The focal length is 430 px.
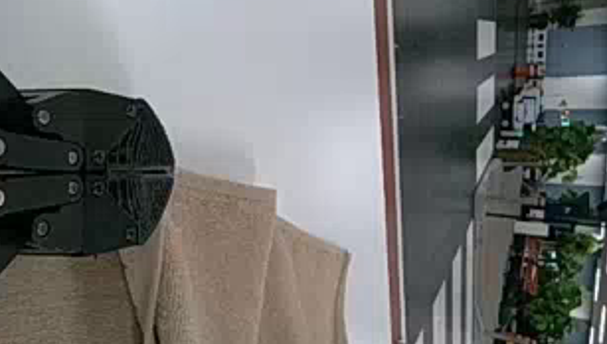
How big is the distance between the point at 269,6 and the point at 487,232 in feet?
25.306

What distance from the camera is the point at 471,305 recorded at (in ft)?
21.040

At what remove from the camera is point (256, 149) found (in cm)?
38.5

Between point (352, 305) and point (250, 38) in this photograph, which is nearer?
point (250, 38)

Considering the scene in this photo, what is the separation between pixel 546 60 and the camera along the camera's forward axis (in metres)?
12.755

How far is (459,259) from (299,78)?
567.5 centimetres

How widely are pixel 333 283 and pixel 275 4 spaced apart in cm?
28.4

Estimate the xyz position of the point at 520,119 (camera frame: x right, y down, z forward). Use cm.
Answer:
(443.4, -106.9, 855.6)

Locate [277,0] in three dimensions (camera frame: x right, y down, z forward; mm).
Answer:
(-23, -155, 388)

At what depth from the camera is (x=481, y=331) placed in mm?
7211

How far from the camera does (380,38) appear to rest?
279.6 centimetres

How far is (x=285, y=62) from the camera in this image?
1.327 feet

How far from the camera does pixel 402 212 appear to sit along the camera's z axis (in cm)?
341.2

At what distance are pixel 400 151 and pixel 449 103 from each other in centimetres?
171.5

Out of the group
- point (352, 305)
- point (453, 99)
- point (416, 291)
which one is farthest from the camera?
point (453, 99)

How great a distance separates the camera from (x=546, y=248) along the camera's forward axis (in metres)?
11.690

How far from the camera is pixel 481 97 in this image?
6450mm

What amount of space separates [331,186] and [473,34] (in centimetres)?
594.0

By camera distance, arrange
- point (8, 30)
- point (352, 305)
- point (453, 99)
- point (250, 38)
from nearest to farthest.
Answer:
1. point (8, 30)
2. point (250, 38)
3. point (352, 305)
4. point (453, 99)

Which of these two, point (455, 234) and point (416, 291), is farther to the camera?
point (455, 234)

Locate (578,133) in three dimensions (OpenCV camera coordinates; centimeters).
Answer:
(547.1, -76.9, 829.7)

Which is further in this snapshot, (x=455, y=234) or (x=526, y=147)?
(x=526, y=147)

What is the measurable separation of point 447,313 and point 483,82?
3557 millimetres
